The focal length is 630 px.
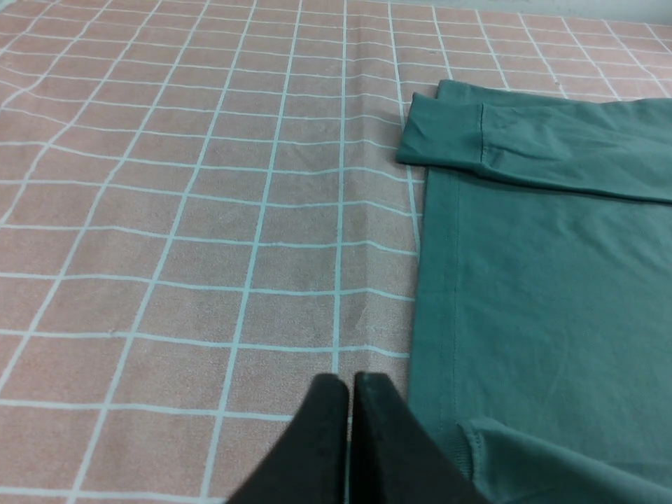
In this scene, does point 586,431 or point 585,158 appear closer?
point 586,431

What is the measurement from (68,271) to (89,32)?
0.34 m

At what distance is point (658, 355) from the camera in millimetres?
311

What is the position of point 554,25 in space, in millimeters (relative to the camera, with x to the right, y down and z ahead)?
(236, -245, 689)

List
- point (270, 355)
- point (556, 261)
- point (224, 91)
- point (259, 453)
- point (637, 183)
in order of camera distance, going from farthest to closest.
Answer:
point (224, 91)
point (637, 183)
point (556, 261)
point (270, 355)
point (259, 453)

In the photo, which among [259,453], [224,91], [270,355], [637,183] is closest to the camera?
[259,453]

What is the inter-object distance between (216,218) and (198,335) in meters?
0.10

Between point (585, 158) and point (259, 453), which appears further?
point (585, 158)

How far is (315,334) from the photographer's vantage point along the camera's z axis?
1.009 feet

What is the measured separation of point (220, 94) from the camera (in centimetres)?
50.5

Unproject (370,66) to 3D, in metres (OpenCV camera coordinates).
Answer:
(0.031, -0.166, 0.568)

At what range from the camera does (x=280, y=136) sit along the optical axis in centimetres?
45.8

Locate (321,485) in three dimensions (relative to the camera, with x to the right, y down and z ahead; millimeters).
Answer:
(-2, 29, 77)

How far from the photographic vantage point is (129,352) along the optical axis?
292mm

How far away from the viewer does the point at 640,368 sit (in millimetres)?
304

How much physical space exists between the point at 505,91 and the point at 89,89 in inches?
13.26

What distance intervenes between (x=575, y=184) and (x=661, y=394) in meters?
0.17

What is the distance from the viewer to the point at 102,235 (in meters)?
0.36

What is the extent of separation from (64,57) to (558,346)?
18.02 inches

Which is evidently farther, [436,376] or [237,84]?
[237,84]

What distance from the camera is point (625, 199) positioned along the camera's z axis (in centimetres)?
41.7

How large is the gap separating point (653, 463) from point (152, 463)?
0.20 meters

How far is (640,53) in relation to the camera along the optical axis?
642mm
